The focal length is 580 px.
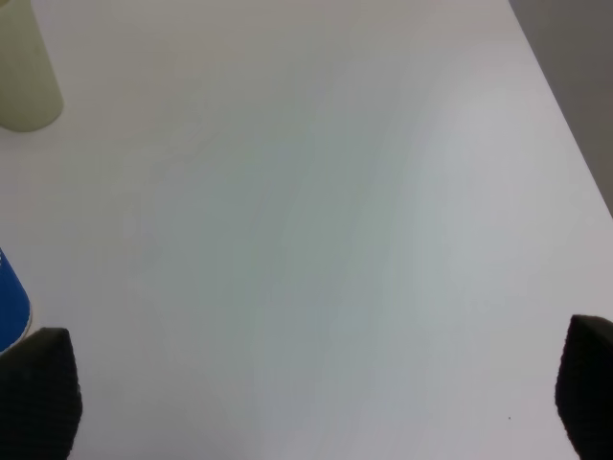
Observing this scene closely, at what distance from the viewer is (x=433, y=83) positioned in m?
0.49

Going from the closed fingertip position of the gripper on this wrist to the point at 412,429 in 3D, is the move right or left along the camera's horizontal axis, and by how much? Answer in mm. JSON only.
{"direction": "right", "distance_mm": 53}

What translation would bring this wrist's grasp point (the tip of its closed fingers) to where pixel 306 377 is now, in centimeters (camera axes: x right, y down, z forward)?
(-0.3, 5.1, 21.0)

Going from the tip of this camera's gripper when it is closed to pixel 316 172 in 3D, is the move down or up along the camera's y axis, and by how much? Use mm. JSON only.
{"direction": "up", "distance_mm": 76}

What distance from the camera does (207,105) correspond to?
0.47m

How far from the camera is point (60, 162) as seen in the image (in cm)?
43.0

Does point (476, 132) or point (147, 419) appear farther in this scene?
point (476, 132)

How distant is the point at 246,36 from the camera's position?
0.53m

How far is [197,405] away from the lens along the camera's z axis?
1.046 ft

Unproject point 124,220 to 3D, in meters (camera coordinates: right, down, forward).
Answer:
(-0.123, -0.009, 0.397)

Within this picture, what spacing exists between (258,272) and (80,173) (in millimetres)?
158

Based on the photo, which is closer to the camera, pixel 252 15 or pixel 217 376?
pixel 217 376

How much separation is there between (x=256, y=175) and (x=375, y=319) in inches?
5.63

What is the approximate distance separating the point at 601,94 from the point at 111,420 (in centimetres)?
79.3

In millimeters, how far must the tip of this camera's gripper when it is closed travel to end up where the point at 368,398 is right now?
214

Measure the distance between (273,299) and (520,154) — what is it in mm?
223

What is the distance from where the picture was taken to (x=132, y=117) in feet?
1.51

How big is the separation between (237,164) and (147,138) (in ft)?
0.25

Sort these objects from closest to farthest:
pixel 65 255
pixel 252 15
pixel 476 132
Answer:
pixel 65 255 → pixel 476 132 → pixel 252 15

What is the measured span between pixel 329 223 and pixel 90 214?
16.5 cm

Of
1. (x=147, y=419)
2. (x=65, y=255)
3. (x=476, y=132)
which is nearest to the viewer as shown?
(x=147, y=419)

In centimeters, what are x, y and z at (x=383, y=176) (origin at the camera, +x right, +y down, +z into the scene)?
(5.9, -4.2, 42.5)

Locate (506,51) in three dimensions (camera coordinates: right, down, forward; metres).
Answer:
(0.180, -0.162, 0.519)

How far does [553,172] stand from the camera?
43.0cm

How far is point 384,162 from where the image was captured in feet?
1.43

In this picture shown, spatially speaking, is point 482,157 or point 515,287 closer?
point 515,287

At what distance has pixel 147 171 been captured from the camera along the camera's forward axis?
1.398ft
